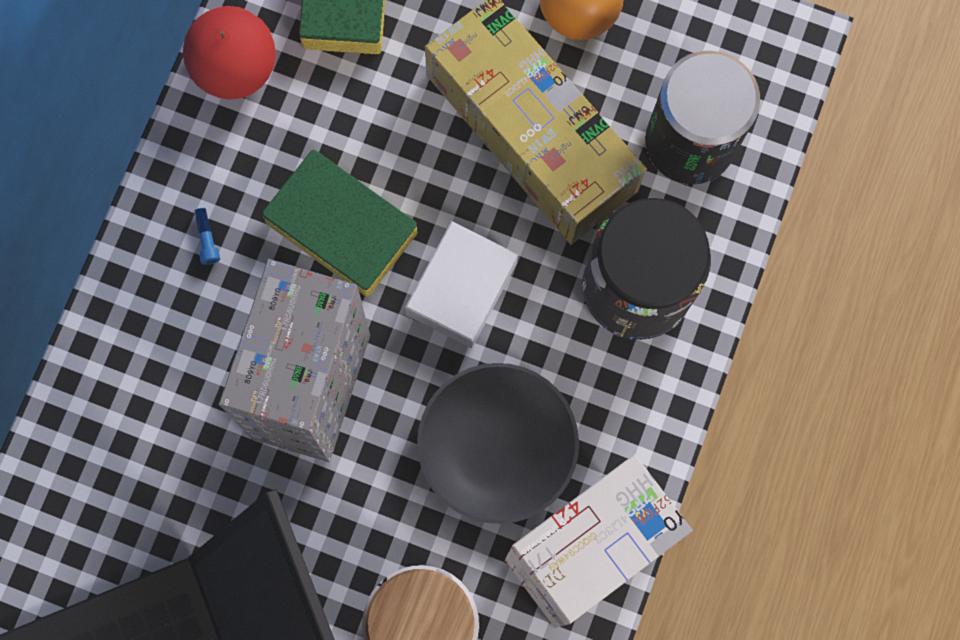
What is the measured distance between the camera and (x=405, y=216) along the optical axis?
4.099 feet

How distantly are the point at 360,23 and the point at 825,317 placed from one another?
0.89 meters

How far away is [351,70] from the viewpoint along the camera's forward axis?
1303mm

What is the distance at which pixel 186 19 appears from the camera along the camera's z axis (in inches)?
72.18

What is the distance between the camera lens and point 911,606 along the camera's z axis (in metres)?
1.89

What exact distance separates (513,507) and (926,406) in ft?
2.91

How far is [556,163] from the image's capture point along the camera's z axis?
122.2 centimetres

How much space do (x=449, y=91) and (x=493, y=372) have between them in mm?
228

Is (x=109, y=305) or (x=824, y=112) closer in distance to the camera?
(x=109, y=305)

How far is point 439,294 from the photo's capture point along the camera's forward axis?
4.046 feet

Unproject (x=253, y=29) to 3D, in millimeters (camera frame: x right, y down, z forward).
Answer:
(-176, -226, 1245)

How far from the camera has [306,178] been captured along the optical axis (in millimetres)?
1254

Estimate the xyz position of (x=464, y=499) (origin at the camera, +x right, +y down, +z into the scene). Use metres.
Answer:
(-0.012, 0.137, 1.218)

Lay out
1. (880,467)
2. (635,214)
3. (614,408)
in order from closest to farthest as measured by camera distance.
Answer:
(635,214) < (614,408) < (880,467)

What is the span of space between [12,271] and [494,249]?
0.59 meters

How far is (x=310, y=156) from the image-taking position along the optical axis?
1.26 m

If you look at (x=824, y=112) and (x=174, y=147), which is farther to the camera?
(x=824, y=112)
